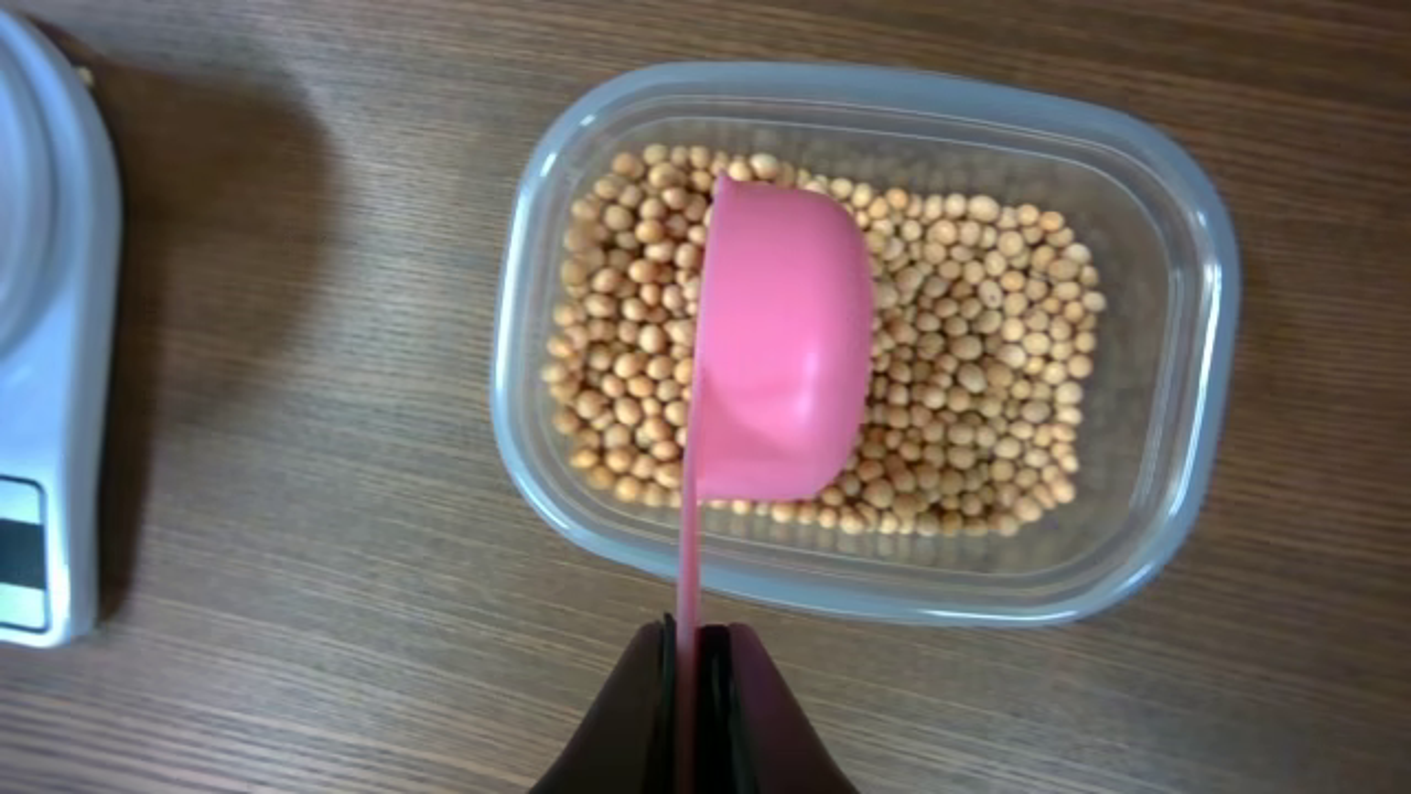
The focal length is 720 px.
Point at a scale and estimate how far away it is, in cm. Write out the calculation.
Pixel: (60, 206)
Endpoints: (60, 54), (60, 642)
Size in pixels = 642 − 54 = 588 px
True size ≈ 19.8 cm
Depth = focal length × true size ÷ size in pixels = 720 × 19.8 ÷ 588 = 24.2 cm
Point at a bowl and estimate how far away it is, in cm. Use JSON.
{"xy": [933, 133], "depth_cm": 16.3}
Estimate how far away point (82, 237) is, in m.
0.230
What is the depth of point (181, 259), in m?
0.249
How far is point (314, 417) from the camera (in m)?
0.247
